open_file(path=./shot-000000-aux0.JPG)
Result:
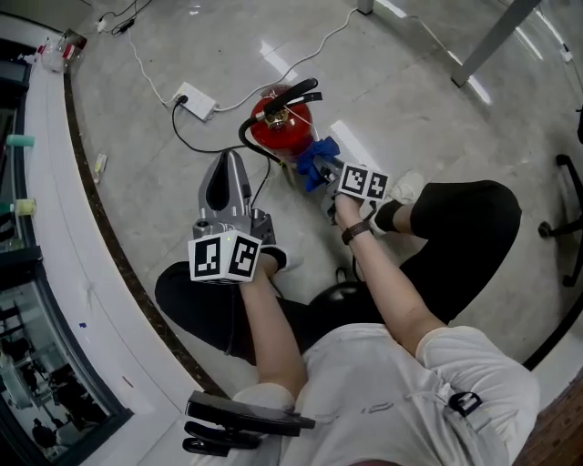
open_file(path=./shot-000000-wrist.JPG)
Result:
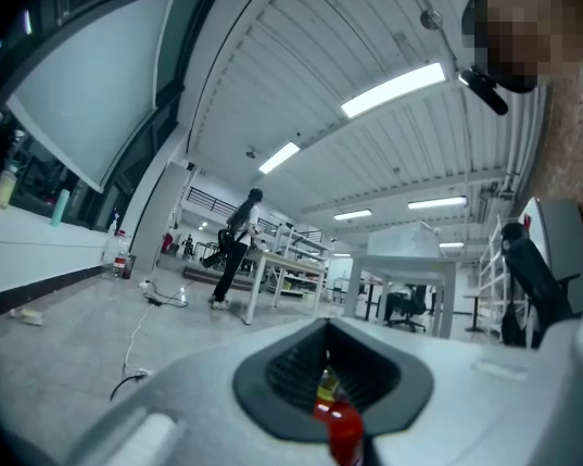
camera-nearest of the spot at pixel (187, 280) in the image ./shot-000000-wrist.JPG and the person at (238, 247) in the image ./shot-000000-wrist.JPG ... The person at (238, 247) in the image ./shot-000000-wrist.JPG
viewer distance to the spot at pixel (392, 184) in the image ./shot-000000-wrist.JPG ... 2.90 metres
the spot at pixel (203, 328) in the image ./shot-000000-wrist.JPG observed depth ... 1.09 metres
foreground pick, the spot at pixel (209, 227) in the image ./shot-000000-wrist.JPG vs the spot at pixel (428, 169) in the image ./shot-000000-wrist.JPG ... The spot at pixel (428, 169) in the image ./shot-000000-wrist.JPG
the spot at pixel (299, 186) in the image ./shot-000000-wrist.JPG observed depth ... 4.00 metres
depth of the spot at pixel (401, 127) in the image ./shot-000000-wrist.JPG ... 1.75 metres
